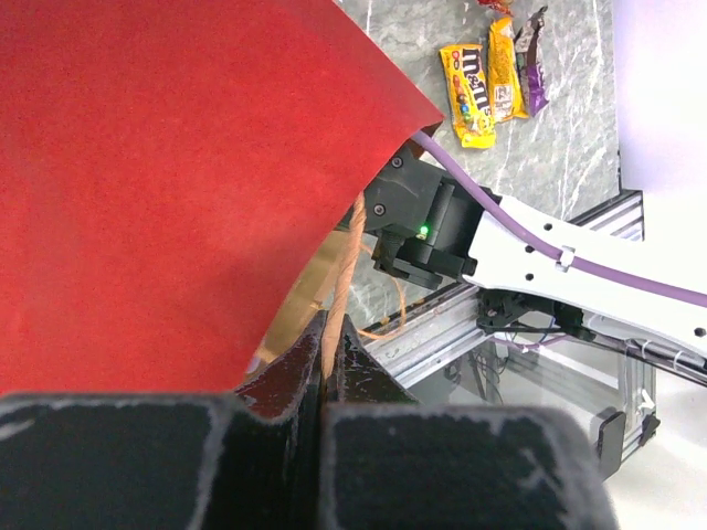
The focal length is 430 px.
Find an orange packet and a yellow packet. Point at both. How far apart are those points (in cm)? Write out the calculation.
Orange packet: pixel (503, 67), depth ≈ 50.8 cm
Yellow packet: pixel (466, 95), depth ≈ 49.2 cm
Gap across the image ≈ 6.2 cm
Depth gap = 50.8 - 49.2 = 1.6 cm
Total distance = √(gap across the image² + depth gap²) = √(6.2² + 1.6²) = 6.4 cm
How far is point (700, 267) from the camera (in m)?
0.241
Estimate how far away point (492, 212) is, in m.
0.269
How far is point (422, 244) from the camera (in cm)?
30.6
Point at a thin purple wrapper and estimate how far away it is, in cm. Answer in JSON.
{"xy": [533, 72], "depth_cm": 51.9}
